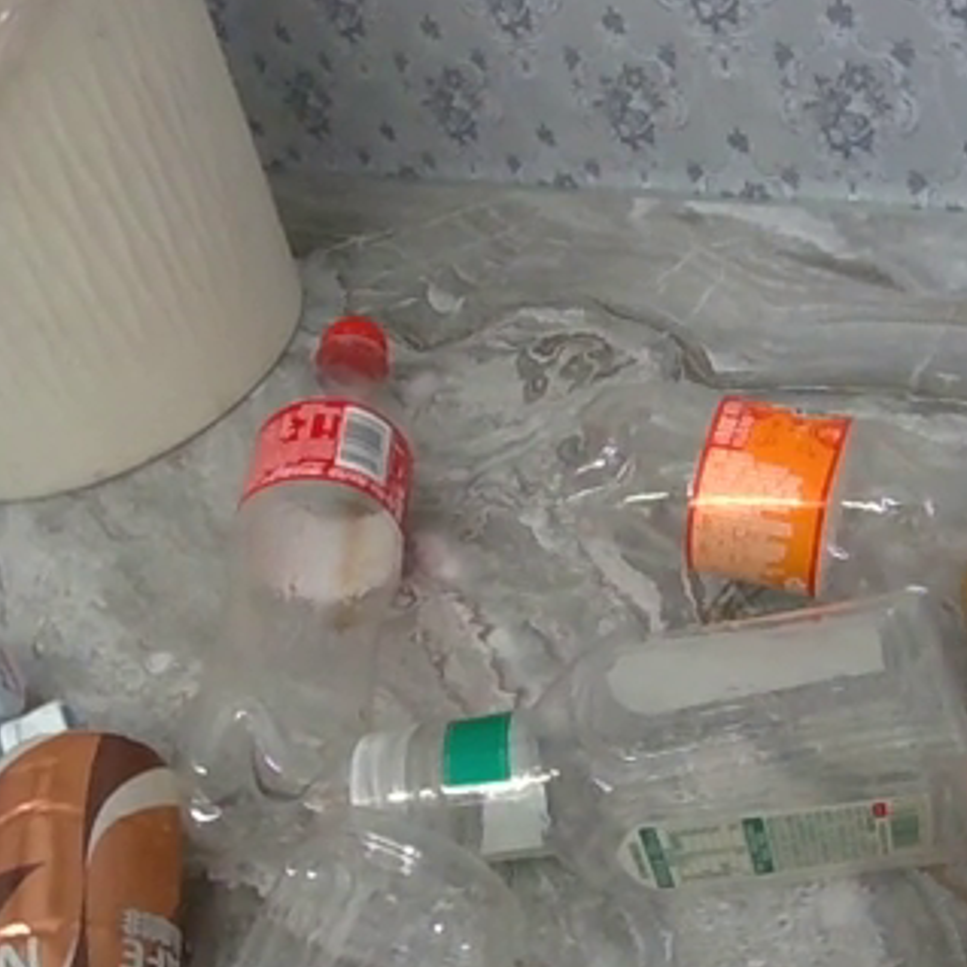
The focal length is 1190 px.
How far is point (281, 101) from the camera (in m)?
0.765
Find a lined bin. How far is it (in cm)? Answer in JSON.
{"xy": [1, 202], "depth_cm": 45.1}
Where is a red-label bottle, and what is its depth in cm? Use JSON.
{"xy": [320, 491], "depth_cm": 41.3}
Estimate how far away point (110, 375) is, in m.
0.516
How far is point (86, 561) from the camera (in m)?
0.516
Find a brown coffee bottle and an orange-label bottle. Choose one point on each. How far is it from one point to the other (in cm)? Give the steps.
Brown coffee bottle: pixel (62, 947), depth ≈ 30.4 cm
Orange-label bottle: pixel (776, 491), depth ≈ 36.2 cm
Difference across the image ≈ 23.1 cm
Depth difference = 36.2 − 30.4 = 5.8 cm
Distance = √(difference across the image² + depth difference²) = √(23.1² + 5.8²) = 23.8 cm
